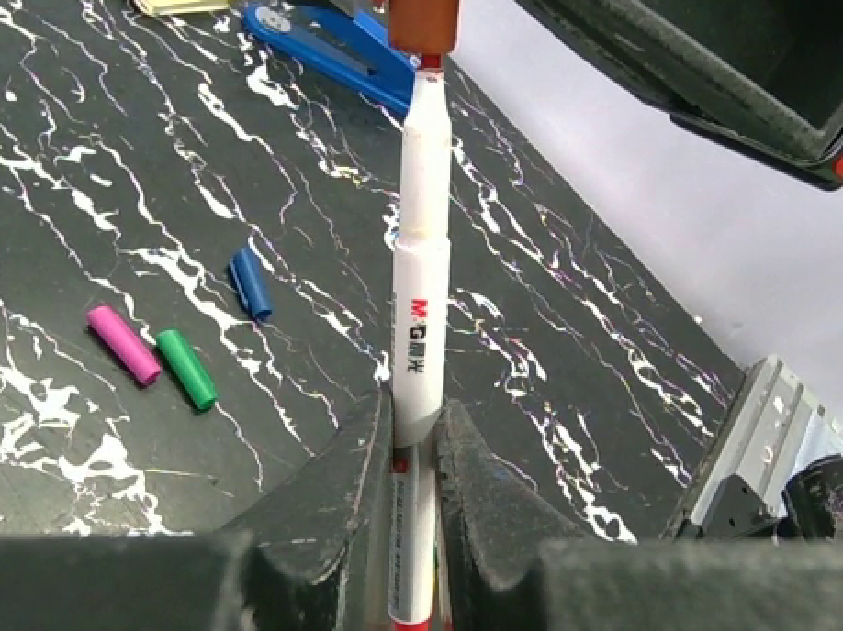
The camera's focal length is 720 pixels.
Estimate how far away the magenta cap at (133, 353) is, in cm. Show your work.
Actual size ≈ 4.4 cm
Opposite edges: (95, 309), (155, 378)
Size in pixels = √((155 − 95)² + (378 − 309)²) = 91 px
Distance from the camera = focal length × actual size ÷ size in pixels = 720 × 4.4 ÷ 91 = 34.8 cm
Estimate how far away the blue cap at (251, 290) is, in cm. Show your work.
Actual size ≈ 4.2 cm
Opposite edges: (239, 253), (262, 322)
Size in pixels = √((262 − 239)² + (322 − 253)²) = 73 px
Distance from the camera = focal length × actual size ÷ size in pixels = 720 × 4.2 ÷ 73 = 41.4 cm
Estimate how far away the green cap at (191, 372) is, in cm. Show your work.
Actual size ≈ 4.4 cm
Opposite edges: (164, 330), (212, 406)
Size in pixels = √((212 − 164)² + (406 − 330)²) = 90 px
Distance from the camera = focal length × actual size ÷ size in pixels = 720 × 4.4 ÷ 90 = 35.2 cm
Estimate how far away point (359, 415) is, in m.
0.126
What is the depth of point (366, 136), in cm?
54.2
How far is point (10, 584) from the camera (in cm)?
3.2
